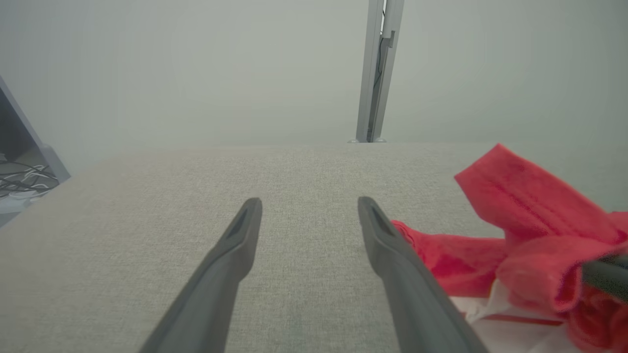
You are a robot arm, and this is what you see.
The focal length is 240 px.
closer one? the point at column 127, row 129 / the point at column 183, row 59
point at column 183, row 59
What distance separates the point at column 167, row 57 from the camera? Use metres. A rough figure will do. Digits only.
0.58
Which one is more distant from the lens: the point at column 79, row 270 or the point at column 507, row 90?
point at column 507, row 90
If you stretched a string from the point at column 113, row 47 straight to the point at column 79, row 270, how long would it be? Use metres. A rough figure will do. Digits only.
0.63
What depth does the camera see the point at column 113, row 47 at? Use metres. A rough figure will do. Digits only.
0.56
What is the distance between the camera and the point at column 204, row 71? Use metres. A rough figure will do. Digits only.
0.59
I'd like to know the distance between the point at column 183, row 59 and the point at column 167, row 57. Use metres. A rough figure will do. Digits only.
0.04
